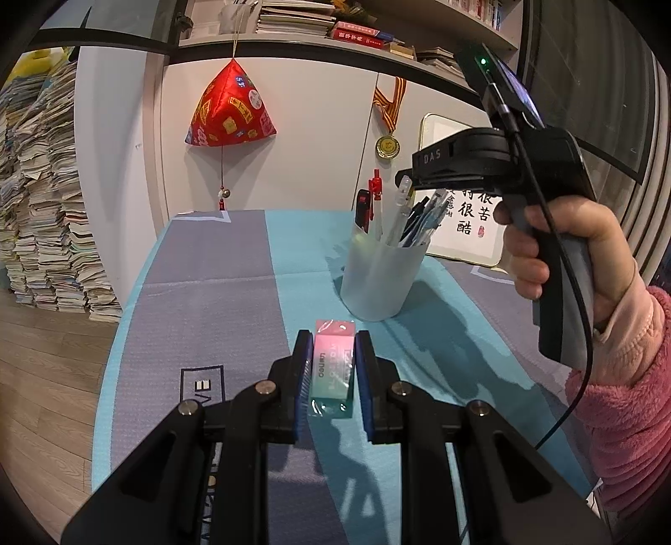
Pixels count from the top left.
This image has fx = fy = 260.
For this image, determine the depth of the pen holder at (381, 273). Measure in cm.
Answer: 22.9
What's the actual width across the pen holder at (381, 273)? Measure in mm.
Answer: 69
